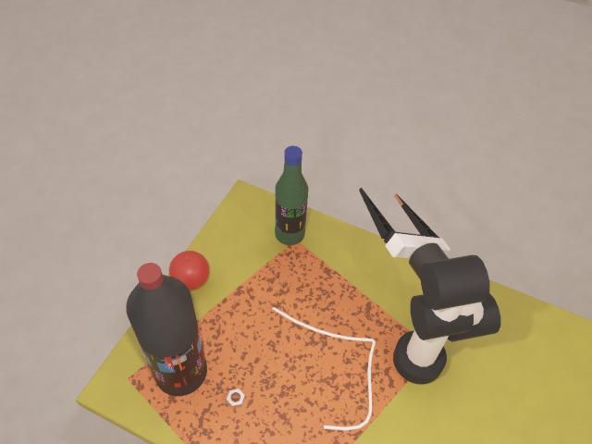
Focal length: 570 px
Tell me how far into the scene the bottle at pixel 290,200 sits, measured from the camera. Report lengths in cm. Leave out the unit.
101.1
Pixel 161,385 from the nut at pixel 232,394, distance (cm)? Leave out the unit.
11.5
What's the front-to-back distance from pixel 184,378 to pixel 467,203, relative to the camera (cm)? Leave out the unit.
142.8
Which is closer to where the photo was taken from, pixel 123,437 or the nut at pixel 232,394?
nut at pixel 232,394
Which of the two, pixel 363,86 or pixel 161,385, is further from the camera?
pixel 363,86
Can you tell how far pixel 437,294 is from the camera (cm)? Leave out the unit.
75.5
For this image, determine the depth of pixel 575,191. Report lengths in cm. Leave out the unit.
237.2
Estimate, in the real 3D scene, the distance from the bottle at pixel 290,200 to pixel 123,437. Report lengths in cm. Leave out the unit.
111.0
